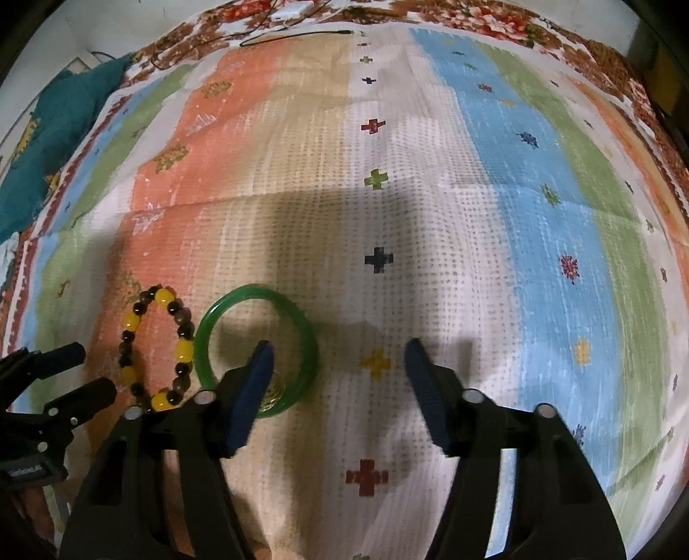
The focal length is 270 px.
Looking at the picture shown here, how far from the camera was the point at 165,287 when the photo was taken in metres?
0.15

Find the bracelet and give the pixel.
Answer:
(155, 349)

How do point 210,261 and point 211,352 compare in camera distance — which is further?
point 210,261

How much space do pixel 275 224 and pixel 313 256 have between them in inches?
1.41

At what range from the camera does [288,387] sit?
0.13 meters

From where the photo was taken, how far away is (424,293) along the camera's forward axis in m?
0.14

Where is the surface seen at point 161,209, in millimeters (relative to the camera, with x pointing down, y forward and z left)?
(-63, 181, 156)

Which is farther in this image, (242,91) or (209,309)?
(242,91)

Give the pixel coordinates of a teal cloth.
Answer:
(51, 142)

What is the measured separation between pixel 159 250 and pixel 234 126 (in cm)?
13.8

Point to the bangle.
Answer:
(301, 327)

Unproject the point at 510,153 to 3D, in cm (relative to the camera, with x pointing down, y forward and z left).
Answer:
(-10.4, 16.4, -13.4)

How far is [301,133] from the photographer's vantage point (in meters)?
0.19

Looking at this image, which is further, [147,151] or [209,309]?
[147,151]

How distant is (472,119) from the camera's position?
17.9 cm

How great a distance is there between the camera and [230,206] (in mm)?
172

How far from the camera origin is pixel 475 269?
0.14m

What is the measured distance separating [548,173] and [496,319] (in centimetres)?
14.4

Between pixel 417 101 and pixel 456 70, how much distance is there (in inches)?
5.02

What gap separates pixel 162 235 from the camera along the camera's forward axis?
170 mm

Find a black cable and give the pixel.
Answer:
(344, 32)
